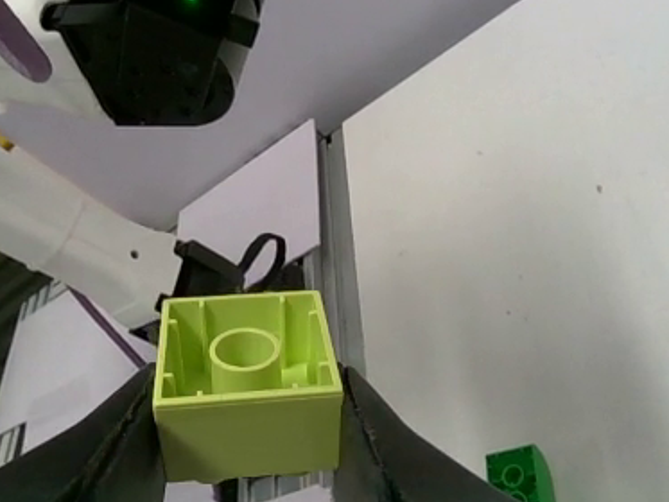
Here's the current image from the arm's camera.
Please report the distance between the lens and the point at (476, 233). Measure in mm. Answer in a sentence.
In this image, the depth of the point at (476, 233) is roughly 556 mm.
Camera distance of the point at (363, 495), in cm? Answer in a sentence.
Measured from the camera, the point at (363, 495) is 9.6 cm away.
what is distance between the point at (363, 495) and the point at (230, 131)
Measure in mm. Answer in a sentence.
The actual distance between the point at (363, 495) and the point at (230, 131) is close to 744 mm.
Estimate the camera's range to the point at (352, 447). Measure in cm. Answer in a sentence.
Along the camera's viewing axis, the point at (352, 447) is 11.2 cm out.
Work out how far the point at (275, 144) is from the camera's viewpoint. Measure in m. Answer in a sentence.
The point at (275, 144) sits 0.824 m from the camera.
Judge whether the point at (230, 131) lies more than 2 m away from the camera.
Nope
